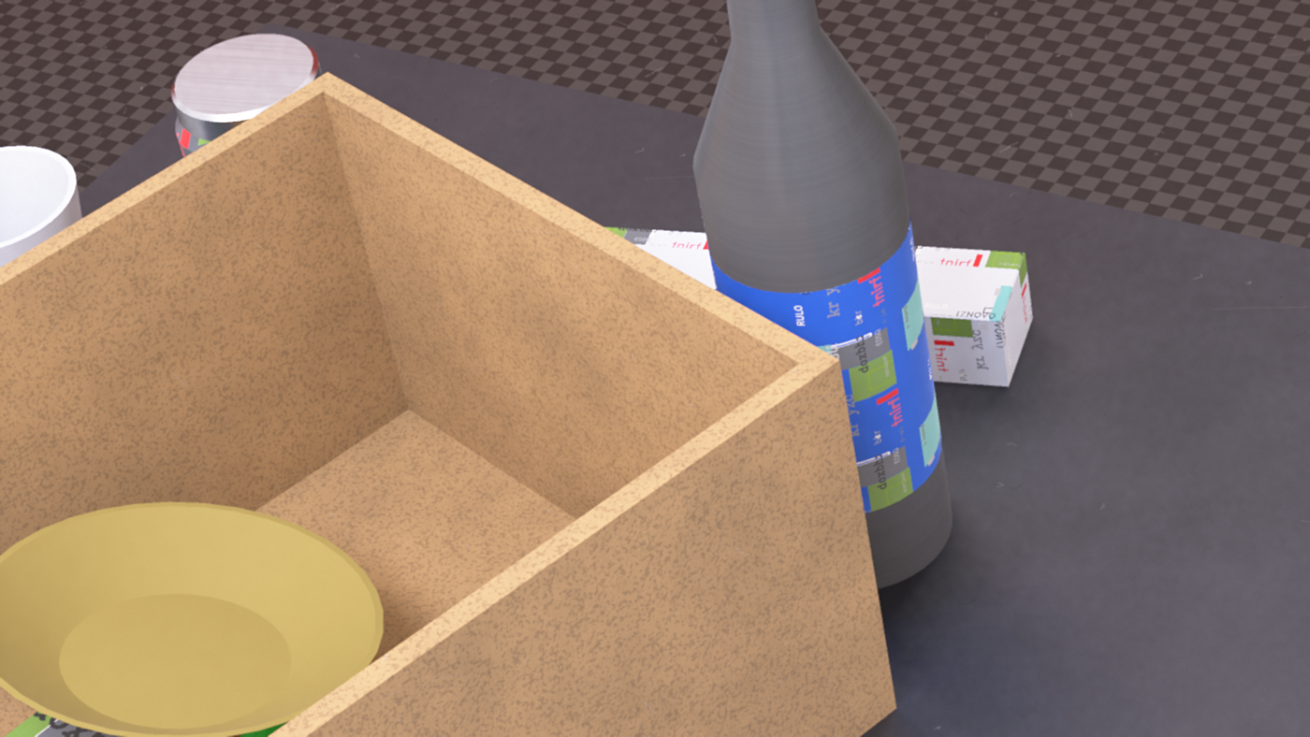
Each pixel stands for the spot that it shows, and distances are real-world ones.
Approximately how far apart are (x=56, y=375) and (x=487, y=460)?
0.195 meters

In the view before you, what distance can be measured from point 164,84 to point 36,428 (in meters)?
1.634

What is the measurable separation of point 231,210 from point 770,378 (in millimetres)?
268

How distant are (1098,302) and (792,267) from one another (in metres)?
0.257

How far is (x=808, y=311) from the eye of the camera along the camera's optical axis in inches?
48.36

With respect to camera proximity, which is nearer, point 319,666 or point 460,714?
point 460,714

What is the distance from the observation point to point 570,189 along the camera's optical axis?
155.9 centimetres

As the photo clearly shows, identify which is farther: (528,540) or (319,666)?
(528,540)

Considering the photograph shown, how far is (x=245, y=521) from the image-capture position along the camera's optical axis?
131.1 cm

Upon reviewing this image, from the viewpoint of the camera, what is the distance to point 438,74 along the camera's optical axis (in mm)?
1653

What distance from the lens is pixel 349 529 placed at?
1390 millimetres

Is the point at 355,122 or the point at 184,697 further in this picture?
the point at 355,122

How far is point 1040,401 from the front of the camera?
4.550 feet

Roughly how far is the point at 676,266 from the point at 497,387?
11.7cm

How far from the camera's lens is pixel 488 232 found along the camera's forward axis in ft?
4.245

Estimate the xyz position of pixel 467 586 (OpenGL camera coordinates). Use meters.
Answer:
(-0.075, -0.088, -1.351)

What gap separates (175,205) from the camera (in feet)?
4.315

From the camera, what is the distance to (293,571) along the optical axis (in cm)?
129.7

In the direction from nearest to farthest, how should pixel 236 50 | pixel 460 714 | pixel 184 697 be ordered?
1. pixel 460 714
2. pixel 184 697
3. pixel 236 50

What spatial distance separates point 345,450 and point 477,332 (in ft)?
0.368

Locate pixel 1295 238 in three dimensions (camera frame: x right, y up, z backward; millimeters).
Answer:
(476, 97, -2495)

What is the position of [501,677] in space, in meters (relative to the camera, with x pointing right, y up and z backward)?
(-0.051, -0.102, -1.106)

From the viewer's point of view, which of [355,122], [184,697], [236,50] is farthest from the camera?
[236,50]
